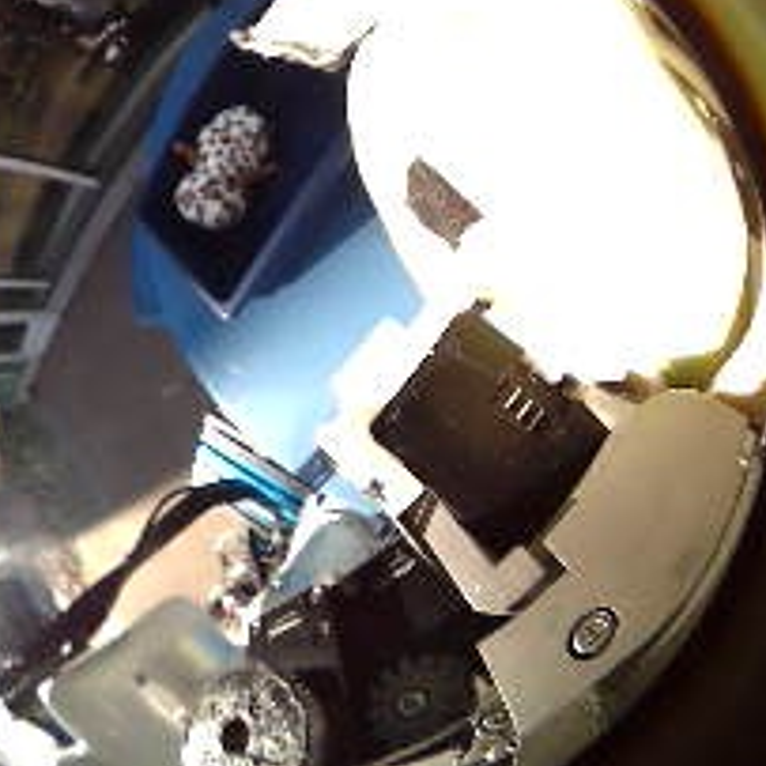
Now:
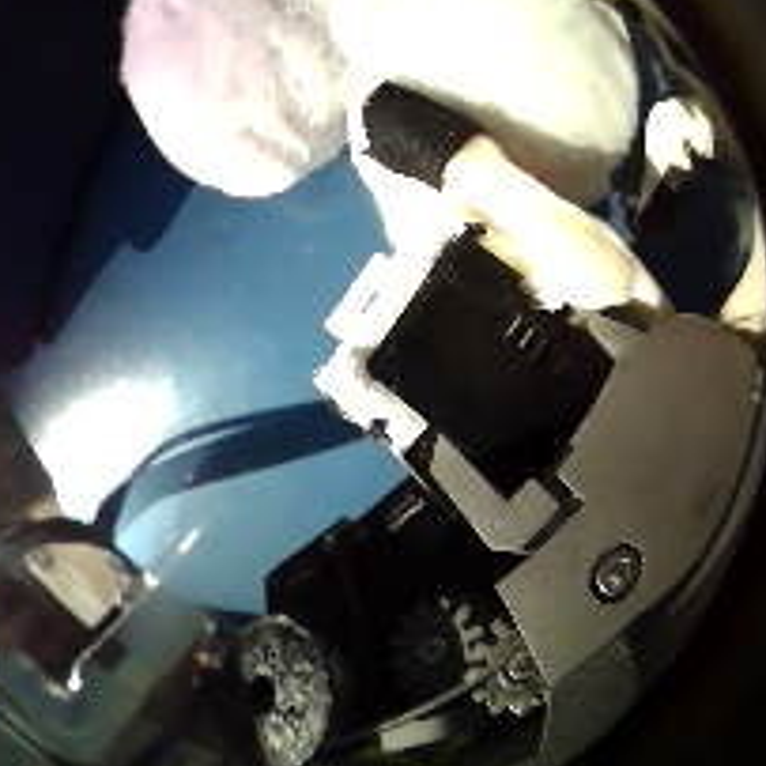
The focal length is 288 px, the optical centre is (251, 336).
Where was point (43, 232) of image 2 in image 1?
[334, 198]
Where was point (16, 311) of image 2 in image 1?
[299, 245]
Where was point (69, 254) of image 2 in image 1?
[331, 219]
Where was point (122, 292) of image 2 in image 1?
[379, 235]
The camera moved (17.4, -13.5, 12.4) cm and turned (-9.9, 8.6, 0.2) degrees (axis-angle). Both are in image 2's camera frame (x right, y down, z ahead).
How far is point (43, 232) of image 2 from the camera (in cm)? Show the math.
In image 1: (334, 198)
Lens distortion: too large to triangulate
Depth ≈ 14.4 cm
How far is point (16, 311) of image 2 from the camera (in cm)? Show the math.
In image 1: (299, 245)
Lens distortion: too large to triangulate
Depth ≈ 16.8 cm
